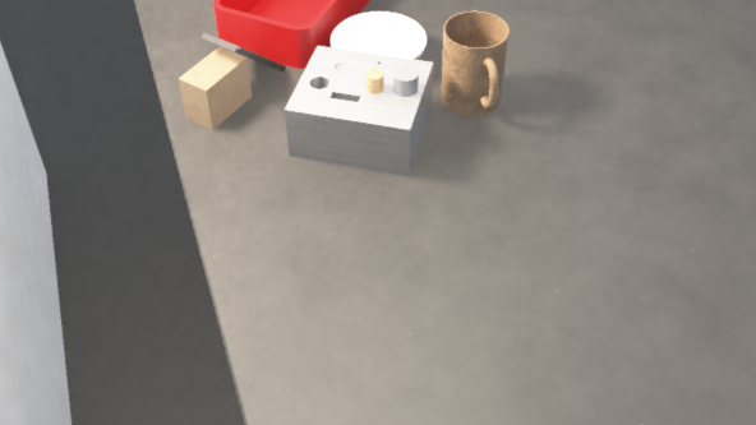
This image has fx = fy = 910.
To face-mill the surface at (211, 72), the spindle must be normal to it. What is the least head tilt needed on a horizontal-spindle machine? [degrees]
90 degrees
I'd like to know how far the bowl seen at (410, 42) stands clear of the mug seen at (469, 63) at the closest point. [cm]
4 centimeters
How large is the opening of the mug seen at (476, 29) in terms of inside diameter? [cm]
8 centimeters
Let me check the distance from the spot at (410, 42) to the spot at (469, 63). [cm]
16 centimeters
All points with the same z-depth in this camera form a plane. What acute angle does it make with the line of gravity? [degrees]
47 degrees
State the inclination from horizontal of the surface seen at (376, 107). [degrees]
0 degrees
